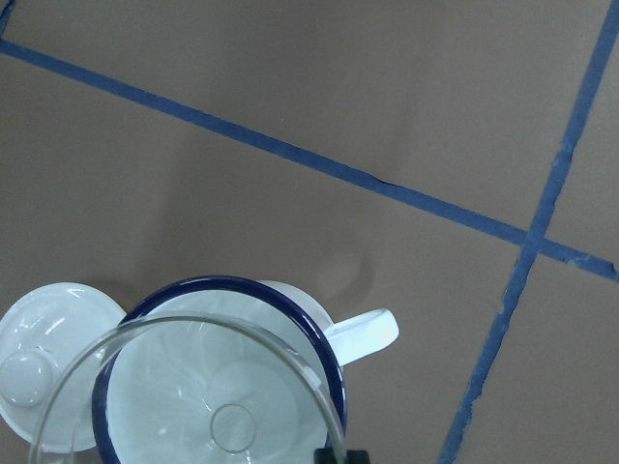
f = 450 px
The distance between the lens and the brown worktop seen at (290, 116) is 29 cm.
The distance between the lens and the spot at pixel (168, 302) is 20 cm.
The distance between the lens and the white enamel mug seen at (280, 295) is 19 cm.
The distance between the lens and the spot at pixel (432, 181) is 28 cm.
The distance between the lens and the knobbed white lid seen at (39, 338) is 28 cm.
